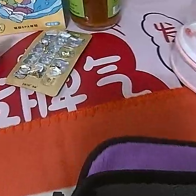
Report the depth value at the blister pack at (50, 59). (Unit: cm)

Roughly 26.7 cm from the viewpoint.

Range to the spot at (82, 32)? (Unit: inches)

That's 12.2 in.

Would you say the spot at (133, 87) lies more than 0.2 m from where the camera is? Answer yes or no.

Yes.

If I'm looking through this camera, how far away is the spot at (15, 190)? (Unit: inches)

Somewhere near 7.0 in.

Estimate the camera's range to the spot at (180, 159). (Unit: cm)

Close to 19.1 cm.

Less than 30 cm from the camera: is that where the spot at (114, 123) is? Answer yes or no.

Yes.

